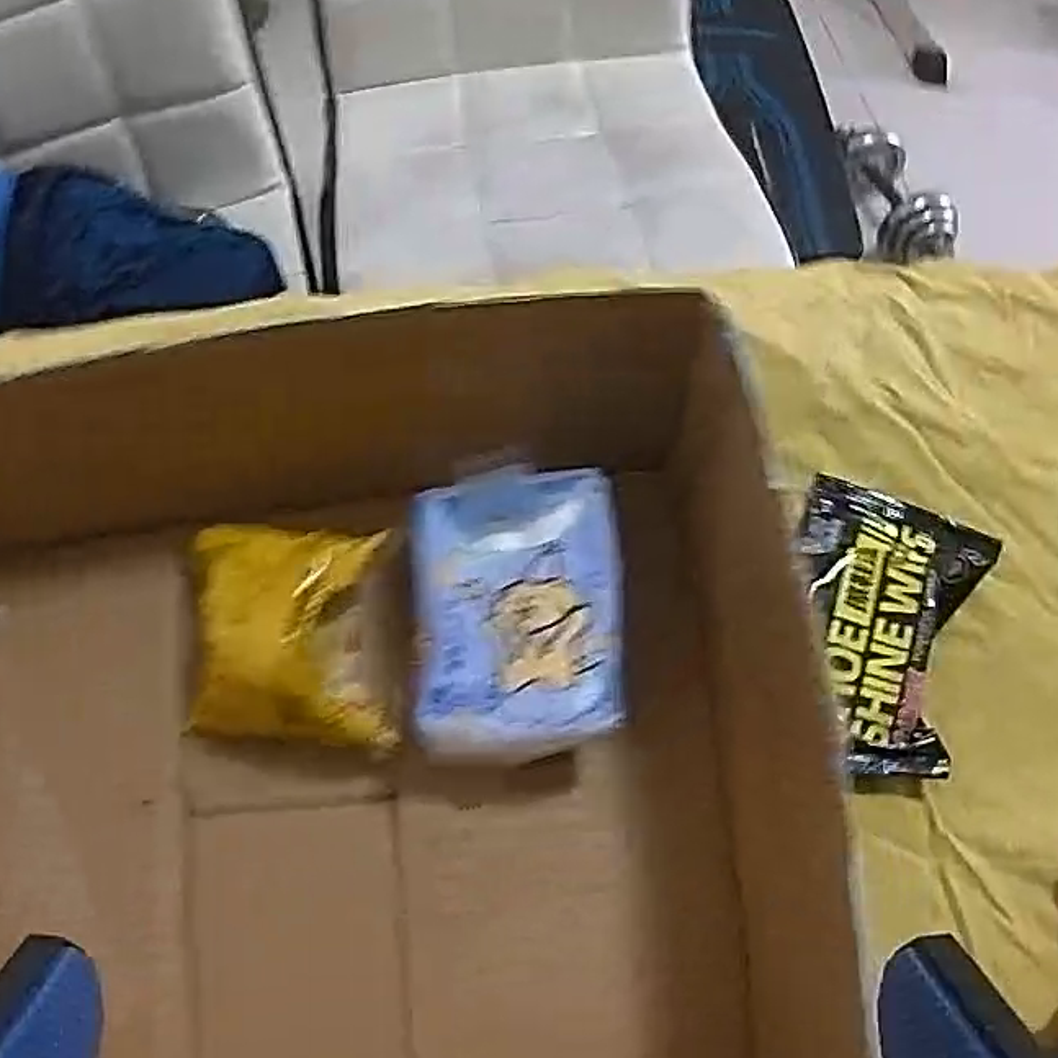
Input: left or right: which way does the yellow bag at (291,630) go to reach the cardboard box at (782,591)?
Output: Right
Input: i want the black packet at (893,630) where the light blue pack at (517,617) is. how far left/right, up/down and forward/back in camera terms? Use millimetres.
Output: 142 millimeters to the left, 3 millimeters up, 25 millimeters back
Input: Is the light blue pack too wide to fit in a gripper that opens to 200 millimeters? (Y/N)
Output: N
